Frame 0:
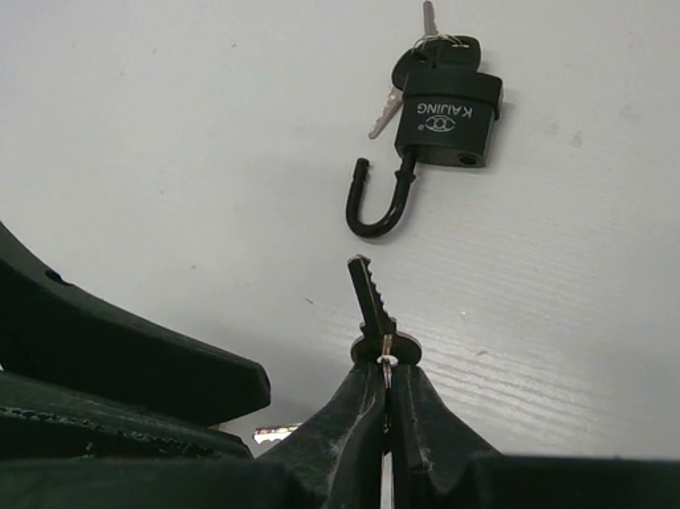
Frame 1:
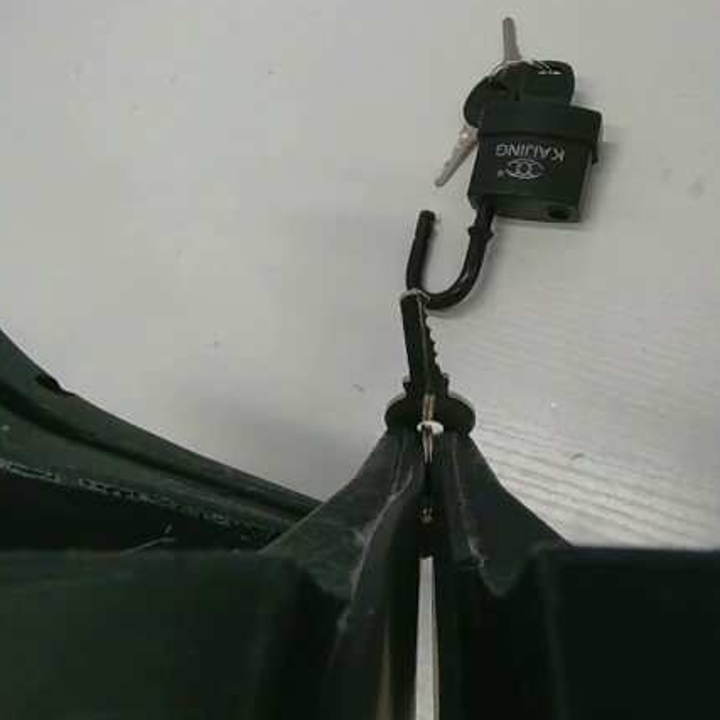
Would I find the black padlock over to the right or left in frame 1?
right
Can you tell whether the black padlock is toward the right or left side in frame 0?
right
